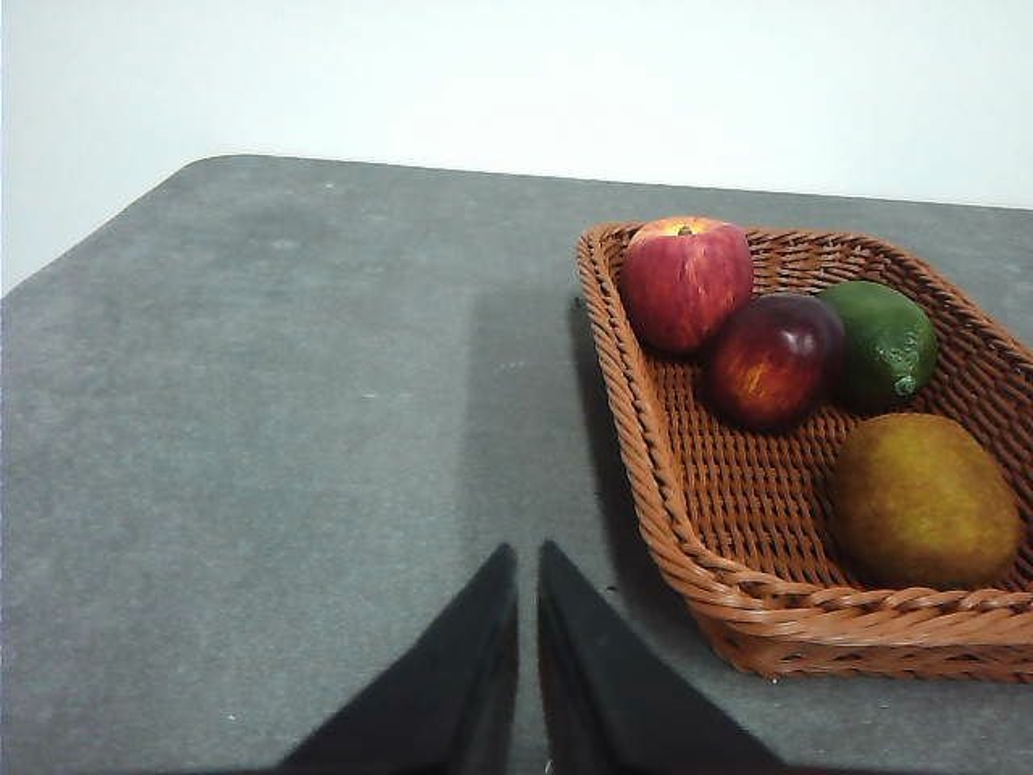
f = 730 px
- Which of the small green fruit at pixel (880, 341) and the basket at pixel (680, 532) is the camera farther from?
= small green fruit
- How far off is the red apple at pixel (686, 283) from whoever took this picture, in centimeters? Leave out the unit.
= 36.5
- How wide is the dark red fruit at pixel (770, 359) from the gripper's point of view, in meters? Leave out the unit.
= 0.069
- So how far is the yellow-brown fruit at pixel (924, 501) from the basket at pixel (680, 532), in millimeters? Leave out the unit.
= 97
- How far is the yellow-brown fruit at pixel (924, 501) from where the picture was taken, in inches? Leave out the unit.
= 9.8
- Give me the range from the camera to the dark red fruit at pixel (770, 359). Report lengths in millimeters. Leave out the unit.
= 322
